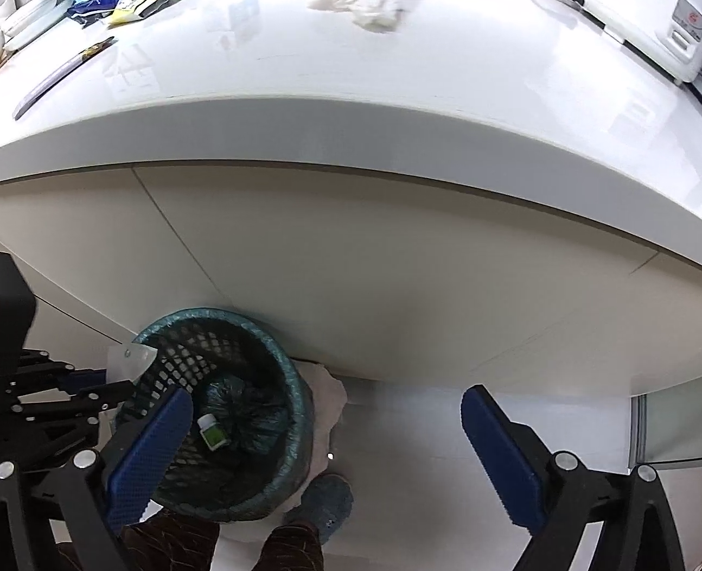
what depth is the spot at pixel <327, 94> at
114 millimetres
Who's farther from the camera here, the spot at pixel <245, 39> or the spot at pixel <412, 248>?
the spot at pixel <412, 248>
How much distance lies between the spot at pixel <381, 372> and the spot at pixel <327, 94>, point to point?
613 millimetres
Which has the larger depth value, the spot at pixel <381, 372> or the spot at pixel <91, 154>?
the spot at pixel <381, 372>
Distance from the spot at pixel <91, 154> to the spot at pixel <363, 153>?
155 millimetres
Which of the spot at pixel <363, 153> and the spot at pixel <69, 356> is at the front, depth-wise?
the spot at pixel <363, 153>
How far would I have to move to get from the spot at pixel <69, 356> to the spot at pixel <412, 248> in a straight line?
740 millimetres
